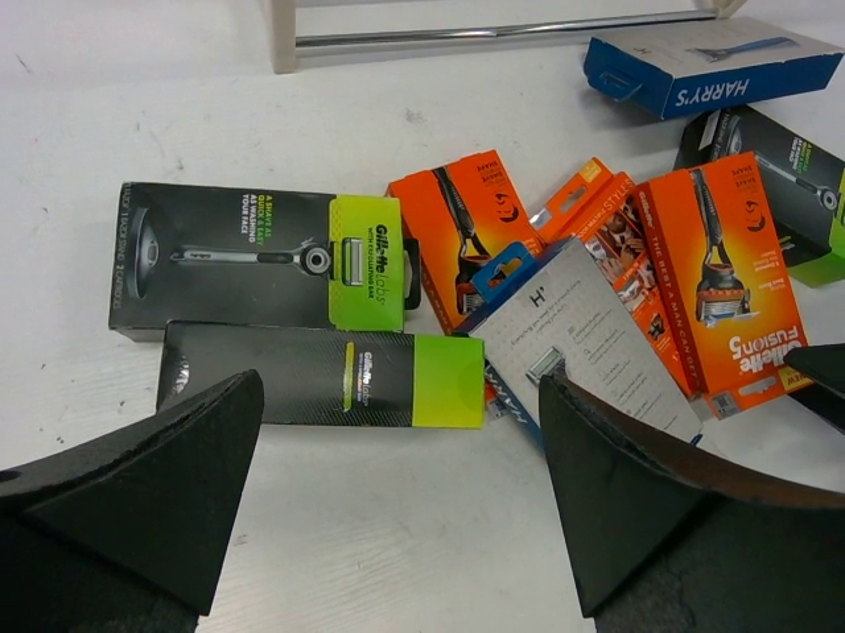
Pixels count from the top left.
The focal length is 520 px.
**Question:** How long is the orange pack near [714, 247], as best you can tell? Answer in a sentence.
**Answer:** The span of the orange pack near [714, 247] along its longest direction is 0.19 m.

**Question:** Work out how far the black-and-lime box near [326, 376] is from the camera's viewpoint. Answer in a sentence.
**Answer:** The camera sees the black-and-lime box near [326, 376] at a depth of 0.29 m.

**Question:** Straight-line distance, the orange pack near [714, 247] to the black-and-lime box near [326, 376]? Answer in a sentence.
**Answer:** In the real scene, the orange pack near [714, 247] and the black-and-lime box near [326, 376] are separated by 0.32 m, point to point.

